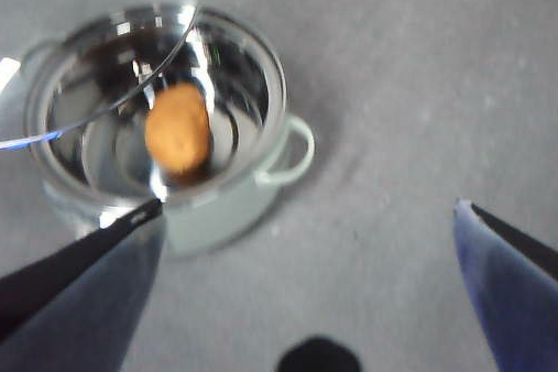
Is the pot near x=226, y=205 located left or right of the gripper in the camera view? Answer: Left
Is the gap between the gripper fingertips and the orange-brown potato larger than 18 cm, measured in a straight line? Answer: Yes
If the orange-brown potato were slid to the pot near x=226, y=205, which way would it move in the image, down or up? Answer: Down
